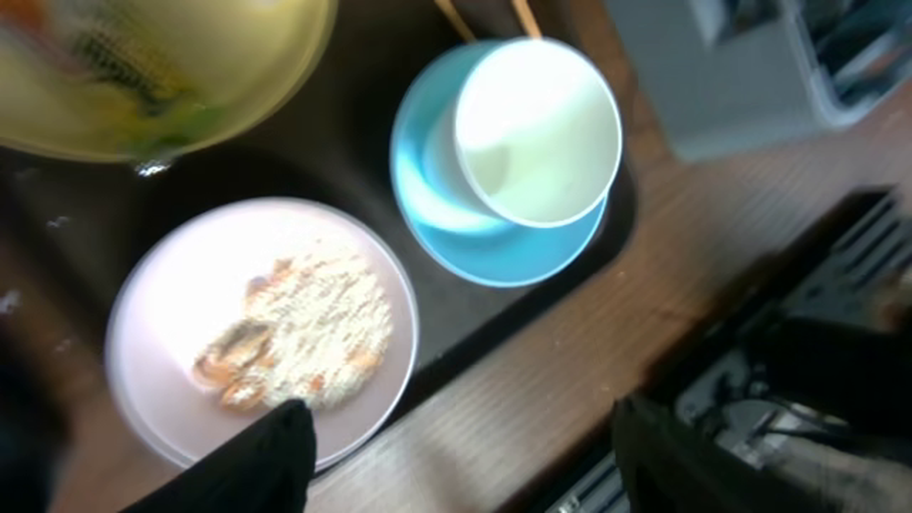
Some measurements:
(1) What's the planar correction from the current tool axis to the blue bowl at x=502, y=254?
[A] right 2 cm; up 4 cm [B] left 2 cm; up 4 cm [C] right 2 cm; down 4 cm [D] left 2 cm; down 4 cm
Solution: C
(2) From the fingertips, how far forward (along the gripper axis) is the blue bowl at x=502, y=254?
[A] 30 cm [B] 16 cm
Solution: B
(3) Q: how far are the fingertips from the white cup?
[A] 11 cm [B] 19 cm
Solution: B
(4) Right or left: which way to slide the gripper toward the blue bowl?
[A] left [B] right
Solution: B
